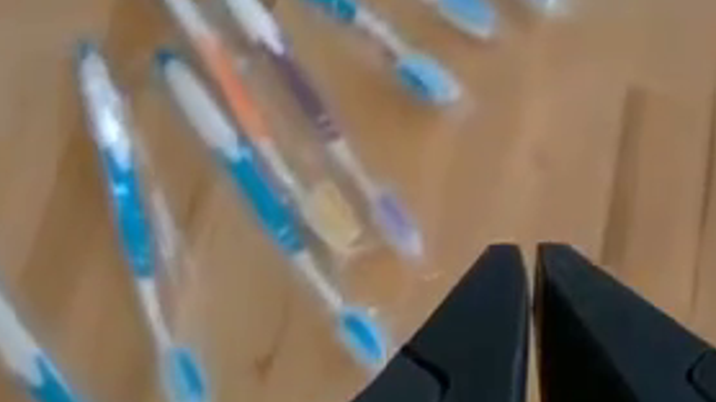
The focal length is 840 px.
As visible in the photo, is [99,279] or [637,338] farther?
[99,279]

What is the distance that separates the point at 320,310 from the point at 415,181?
0.232ft

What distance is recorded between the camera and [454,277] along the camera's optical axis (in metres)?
0.369

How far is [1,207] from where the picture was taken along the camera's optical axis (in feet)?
1.250

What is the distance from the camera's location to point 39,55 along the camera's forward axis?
401mm

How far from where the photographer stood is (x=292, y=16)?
40.1cm

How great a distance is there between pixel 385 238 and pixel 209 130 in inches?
3.62

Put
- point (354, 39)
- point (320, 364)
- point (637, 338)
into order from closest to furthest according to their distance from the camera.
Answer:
point (637, 338) < point (320, 364) < point (354, 39)

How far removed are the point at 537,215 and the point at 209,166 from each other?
0.148m

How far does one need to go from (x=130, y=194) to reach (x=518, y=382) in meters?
0.327

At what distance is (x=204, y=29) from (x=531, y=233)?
178 millimetres

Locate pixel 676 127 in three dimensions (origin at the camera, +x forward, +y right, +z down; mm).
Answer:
(384, 152, -35)

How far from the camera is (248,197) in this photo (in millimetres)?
377

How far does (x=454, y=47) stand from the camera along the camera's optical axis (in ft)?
1.301

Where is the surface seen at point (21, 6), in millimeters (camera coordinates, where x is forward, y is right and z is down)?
(408, -155, -92)

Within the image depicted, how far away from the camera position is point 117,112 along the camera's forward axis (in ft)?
1.268

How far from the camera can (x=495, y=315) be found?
82 mm

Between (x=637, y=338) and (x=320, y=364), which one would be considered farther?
(x=320, y=364)

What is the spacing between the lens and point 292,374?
0.359m

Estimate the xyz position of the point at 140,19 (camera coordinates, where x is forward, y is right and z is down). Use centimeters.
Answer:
(40.4, -10.1, -8.6)

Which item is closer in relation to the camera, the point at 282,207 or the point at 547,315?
the point at 547,315

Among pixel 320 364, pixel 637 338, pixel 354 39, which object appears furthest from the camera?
pixel 354 39

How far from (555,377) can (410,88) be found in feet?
1.005
